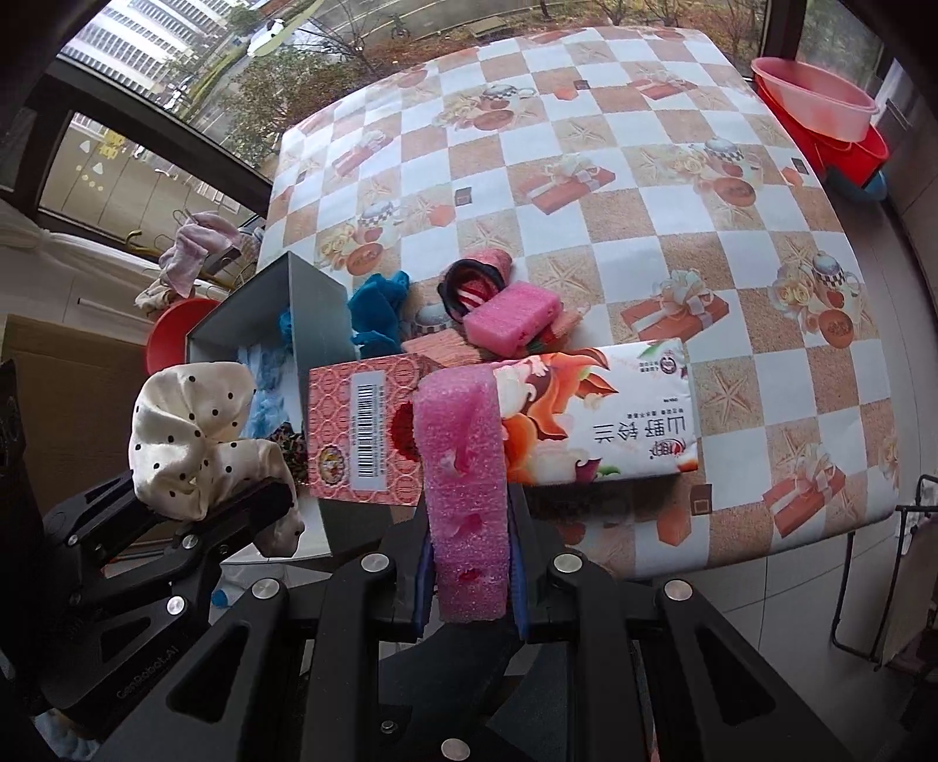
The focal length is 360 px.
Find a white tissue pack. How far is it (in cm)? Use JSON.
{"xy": [610, 417], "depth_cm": 22.3}
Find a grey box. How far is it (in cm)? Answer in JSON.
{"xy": [317, 311], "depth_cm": 32.0}
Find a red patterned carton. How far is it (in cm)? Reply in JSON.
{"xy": [358, 434], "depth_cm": 18.3}
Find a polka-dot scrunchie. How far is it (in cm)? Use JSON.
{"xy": [194, 434], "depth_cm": 9.6}
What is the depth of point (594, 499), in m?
0.28
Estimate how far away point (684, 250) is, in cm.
27.4
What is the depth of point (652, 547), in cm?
25.3
